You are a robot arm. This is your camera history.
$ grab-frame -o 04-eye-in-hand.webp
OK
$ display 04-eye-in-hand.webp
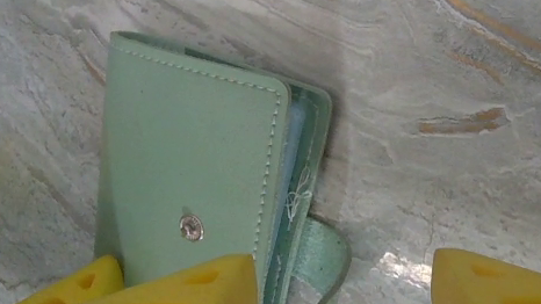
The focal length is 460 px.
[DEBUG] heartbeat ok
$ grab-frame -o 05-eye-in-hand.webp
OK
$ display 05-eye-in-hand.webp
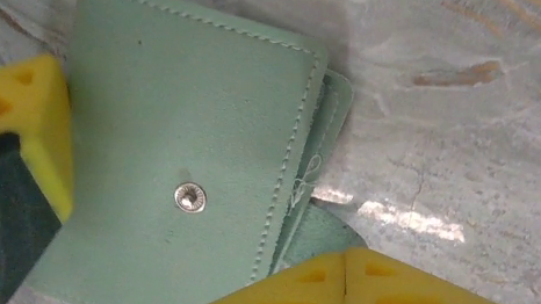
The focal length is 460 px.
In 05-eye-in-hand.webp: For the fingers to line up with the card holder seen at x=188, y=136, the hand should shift 4.3 centimeters to the left.
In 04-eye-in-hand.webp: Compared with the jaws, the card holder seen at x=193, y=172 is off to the left.
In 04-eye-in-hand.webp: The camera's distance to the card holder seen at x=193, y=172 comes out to 13.4 centimeters.
